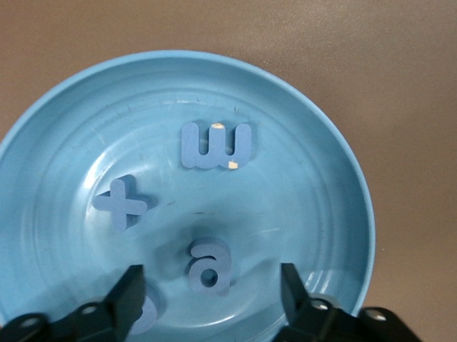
you're the gripper. is the blue w-shaped letter at [216, 147] less than 20 cm from your fingertips? Yes.
What vertical correction in the tool frame aligns the tool tip with the plate at [335, 179]? Up 5.8 cm.
